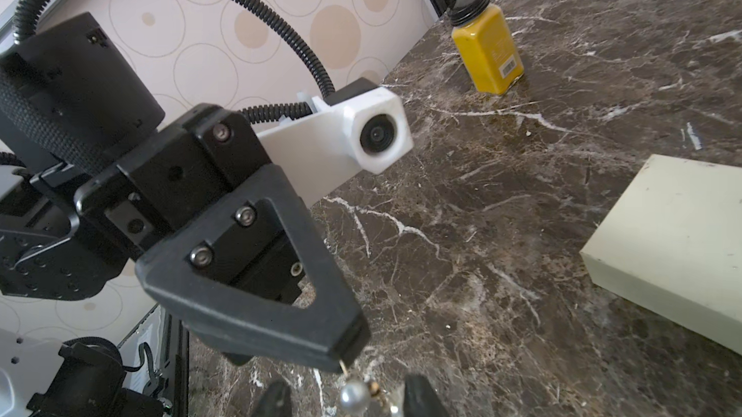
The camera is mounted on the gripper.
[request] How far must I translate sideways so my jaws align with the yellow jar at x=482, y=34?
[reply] Roughly 13.7 cm right.
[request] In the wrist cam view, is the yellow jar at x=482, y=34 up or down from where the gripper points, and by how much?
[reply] That's 7.4 cm up, gripper frame.
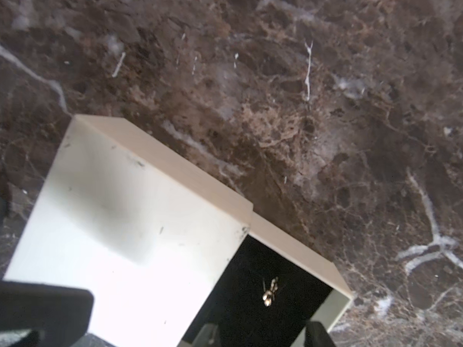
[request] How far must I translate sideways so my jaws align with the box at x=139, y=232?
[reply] Roughly 5.1 cm left.
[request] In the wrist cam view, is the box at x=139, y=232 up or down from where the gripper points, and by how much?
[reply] That's 2.7 cm up, gripper frame.
